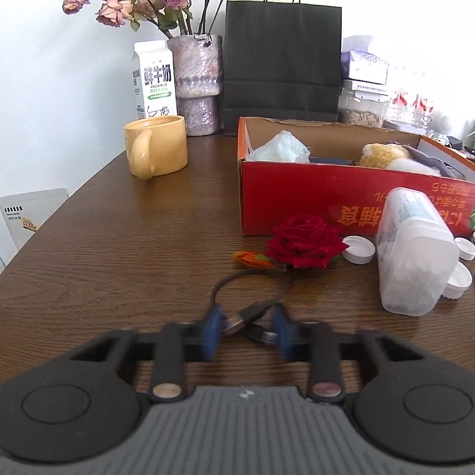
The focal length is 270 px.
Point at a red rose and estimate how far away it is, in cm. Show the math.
Location: (303, 243)
Edges: (274, 229), (338, 253)
Size in pixels = sqrt((338 - 274)^2 + (253 - 229)^2) = 68 px
True size: about 5.1 cm
Depth = focal length * true size / size in pixels = 270 * 5.1 / 68 = 20.2 cm
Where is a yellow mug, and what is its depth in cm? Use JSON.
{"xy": [155, 140], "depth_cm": 33.8}
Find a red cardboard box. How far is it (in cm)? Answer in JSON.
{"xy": [345, 195], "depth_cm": 21.6}
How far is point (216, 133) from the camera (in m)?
0.586
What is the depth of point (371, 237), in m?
0.243
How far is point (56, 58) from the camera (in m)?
0.504
